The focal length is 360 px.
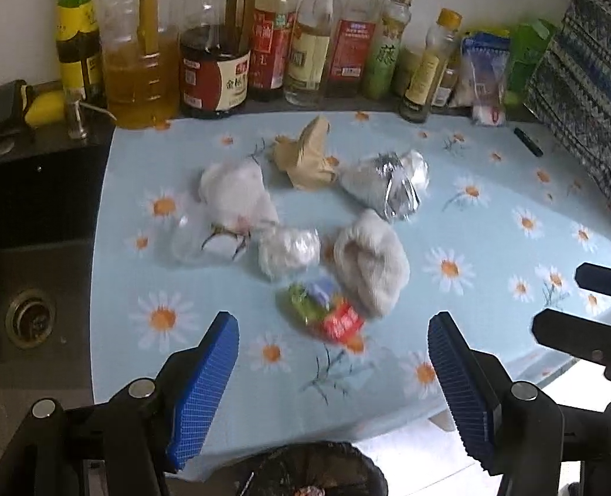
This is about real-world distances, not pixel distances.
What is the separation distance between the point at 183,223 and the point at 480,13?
24.90 inches

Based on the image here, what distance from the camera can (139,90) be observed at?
16.36 inches

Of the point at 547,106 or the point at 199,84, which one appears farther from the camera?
the point at 547,106

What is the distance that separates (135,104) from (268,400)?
1.326 feet

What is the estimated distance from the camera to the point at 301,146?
1.303ft

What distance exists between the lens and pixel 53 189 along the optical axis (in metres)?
0.452

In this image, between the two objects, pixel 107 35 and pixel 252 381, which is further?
pixel 107 35

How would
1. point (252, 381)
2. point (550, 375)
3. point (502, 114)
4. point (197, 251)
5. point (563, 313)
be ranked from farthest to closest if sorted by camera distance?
point (550, 375) → point (502, 114) → point (197, 251) → point (252, 381) → point (563, 313)

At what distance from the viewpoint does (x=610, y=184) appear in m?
0.535

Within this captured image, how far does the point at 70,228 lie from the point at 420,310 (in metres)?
0.550

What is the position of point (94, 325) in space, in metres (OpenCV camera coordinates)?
(-0.196, 0.073, 0.289)

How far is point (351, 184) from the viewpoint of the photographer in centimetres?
41.0

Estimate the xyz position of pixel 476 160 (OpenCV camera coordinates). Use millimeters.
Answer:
(275, -140, 526)

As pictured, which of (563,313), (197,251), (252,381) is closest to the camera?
(563,313)

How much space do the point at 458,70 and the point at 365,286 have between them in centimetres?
48.8

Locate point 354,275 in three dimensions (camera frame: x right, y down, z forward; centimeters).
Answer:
(4.7, 2.7, 34.4)

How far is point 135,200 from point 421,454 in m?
1.146

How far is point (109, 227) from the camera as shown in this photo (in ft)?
1.160

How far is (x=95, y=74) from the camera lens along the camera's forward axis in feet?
1.340

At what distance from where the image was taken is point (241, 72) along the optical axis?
1.474ft

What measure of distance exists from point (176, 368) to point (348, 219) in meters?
0.337

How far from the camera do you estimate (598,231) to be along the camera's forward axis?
48.3 cm
